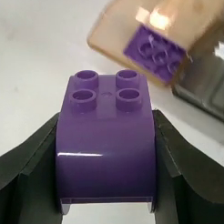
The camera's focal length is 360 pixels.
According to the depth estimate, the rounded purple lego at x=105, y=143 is 11.2 cm from the camera.
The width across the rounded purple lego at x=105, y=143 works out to 3.1 cm.
